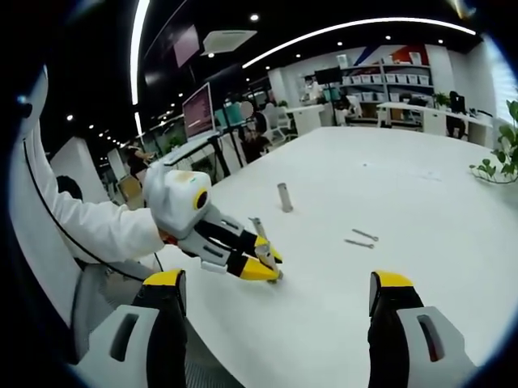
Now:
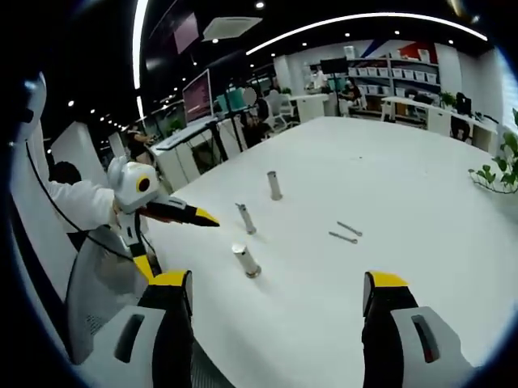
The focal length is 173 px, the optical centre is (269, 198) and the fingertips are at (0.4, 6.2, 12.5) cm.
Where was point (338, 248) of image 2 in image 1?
[355, 255]
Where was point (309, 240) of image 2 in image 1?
[326, 249]
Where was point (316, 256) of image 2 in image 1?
[335, 264]
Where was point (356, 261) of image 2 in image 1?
[374, 265]
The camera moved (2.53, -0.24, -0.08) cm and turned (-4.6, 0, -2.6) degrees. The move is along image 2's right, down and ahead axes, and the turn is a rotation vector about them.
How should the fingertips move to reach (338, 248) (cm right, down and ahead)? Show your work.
Same point in image 1: (355, 255)
Lens distortion: too large to triangulate
Estimated depth ≈ 24.8 cm
Right of the camera ≈ 10.9 cm
Down from the camera ≈ 7.9 cm
From the fingertips = (right, down, depth) − fingertips = (10.9, 7.9, 24.8) − (0.4, 6.2, 12.5) = (10.5, 1.7, 12.3) cm
Between the fingers? no
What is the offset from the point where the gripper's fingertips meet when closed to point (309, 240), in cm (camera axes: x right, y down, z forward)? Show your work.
Same point in image 1: (326, 249)
Lens distortion: too large to triangulate
Estimated depth ≈ 27.7 cm
Right of the camera ≈ 6.7 cm
Down from the camera ≈ 7.0 cm
From the fingertips = (right, down, depth) − fingertips = (6.7, 7.0, 27.7) − (0.4, 6.2, 12.5) = (6.3, 0.8, 15.2) cm
Between the fingers? no
